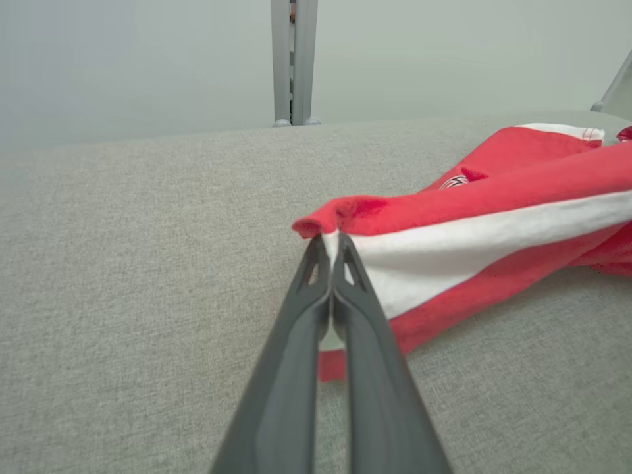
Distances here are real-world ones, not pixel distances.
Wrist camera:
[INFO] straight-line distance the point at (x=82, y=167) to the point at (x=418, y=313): 31 centimeters.
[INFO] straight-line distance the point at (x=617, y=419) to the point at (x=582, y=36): 98 centimeters.
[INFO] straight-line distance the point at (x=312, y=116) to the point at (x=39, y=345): 62 centimeters.
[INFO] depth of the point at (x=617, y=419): 16 centimeters.
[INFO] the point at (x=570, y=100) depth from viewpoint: 88 centimeters.
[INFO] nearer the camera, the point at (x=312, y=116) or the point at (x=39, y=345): The point at (x=39, y=345).
